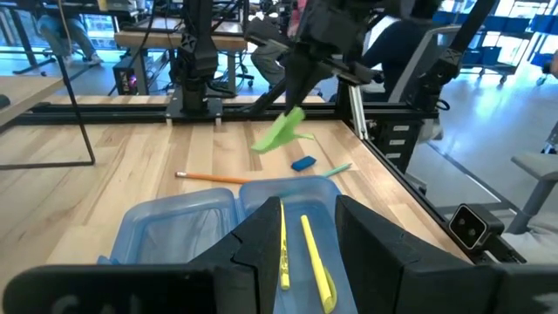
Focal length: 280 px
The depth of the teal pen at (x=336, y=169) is 51.8 centimeters.
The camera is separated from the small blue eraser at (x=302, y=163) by 52.7 centimeters.
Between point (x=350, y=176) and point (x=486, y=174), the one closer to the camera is point (x=350, y=176).
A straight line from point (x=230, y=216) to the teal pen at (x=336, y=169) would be 22.6 centimeters long.
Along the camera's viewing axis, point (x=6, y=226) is 35.2 centimeters out.
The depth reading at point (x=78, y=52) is 346.4 centimeters.
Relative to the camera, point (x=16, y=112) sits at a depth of 31.2 centimeters.
